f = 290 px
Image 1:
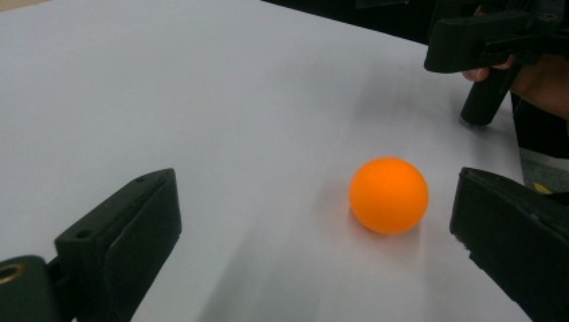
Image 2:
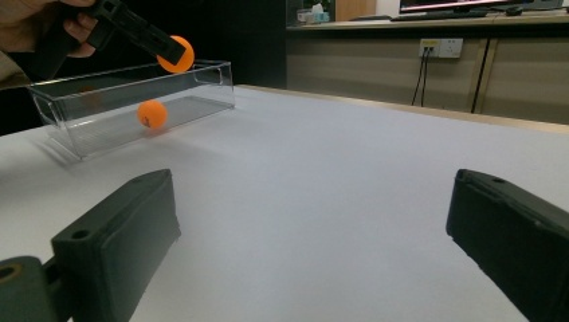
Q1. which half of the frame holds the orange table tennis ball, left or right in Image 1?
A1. Right.

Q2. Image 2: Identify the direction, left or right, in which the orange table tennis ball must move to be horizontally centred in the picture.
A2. Right.

